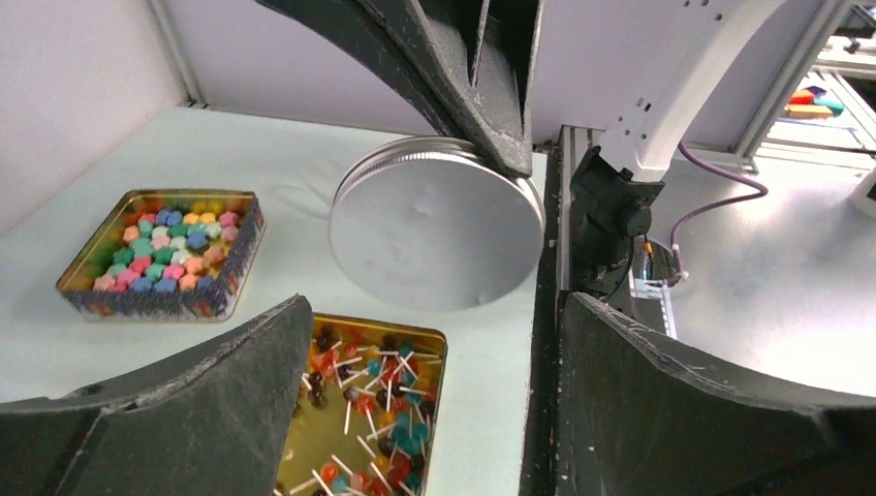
I need the width of the round silver lid at column 436, row 224.
A) 51 millimetres
B) 78 millimetres
B) 78 millimetres

How far is the round silver lid at column 436, row 224 from me, looking through this camera?
A) 283 millimetres
B) 159 millimetres
B) 159 millimetres

Estimate how far from the lens the gold tin at column 205, row 304 is.
A) 479 millimetres
B) 934 millimetres
A) 479 millimetres

